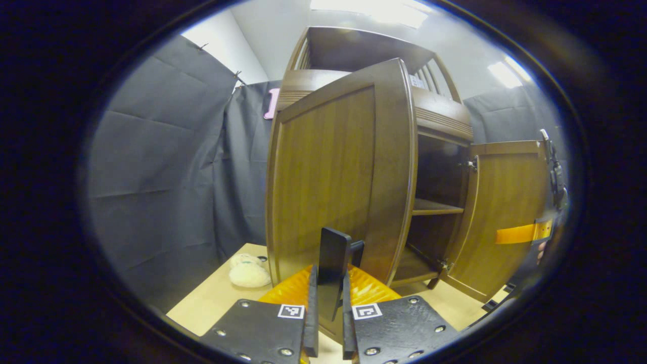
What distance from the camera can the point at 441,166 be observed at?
50.2 cm

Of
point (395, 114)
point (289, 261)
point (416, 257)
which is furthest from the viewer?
point (416, 257)

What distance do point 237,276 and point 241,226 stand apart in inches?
23.90

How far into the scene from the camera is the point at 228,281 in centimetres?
41.3

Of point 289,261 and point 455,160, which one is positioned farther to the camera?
point 455,160

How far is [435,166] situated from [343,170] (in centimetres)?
58.0

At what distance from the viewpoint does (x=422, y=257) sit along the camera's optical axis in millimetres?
538

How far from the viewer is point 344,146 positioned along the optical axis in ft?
0.560

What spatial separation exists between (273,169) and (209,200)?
2.736 ft

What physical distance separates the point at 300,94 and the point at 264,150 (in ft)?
2.447

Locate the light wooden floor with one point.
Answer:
(217, 298)

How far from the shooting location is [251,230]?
977 millimetres

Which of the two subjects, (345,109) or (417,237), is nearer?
(345,109)

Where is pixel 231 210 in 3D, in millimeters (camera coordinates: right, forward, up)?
(-623, 960, -192)

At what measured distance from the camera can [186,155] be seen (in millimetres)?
680

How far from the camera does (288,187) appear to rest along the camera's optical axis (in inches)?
10.84

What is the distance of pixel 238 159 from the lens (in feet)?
3.160

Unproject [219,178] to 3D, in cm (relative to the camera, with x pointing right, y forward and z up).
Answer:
(-69.4, 92.5, 5.3)
